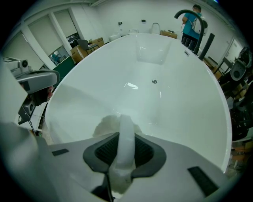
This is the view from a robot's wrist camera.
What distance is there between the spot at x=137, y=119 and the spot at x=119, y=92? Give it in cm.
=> 33.8 cm
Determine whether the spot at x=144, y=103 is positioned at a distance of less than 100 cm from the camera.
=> yep
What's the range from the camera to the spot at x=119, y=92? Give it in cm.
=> 64.7 cm
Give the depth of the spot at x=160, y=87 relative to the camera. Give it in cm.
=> 62.3 cm
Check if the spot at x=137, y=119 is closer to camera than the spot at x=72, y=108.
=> nope
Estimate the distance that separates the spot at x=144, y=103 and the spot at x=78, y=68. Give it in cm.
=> 57.7 cm
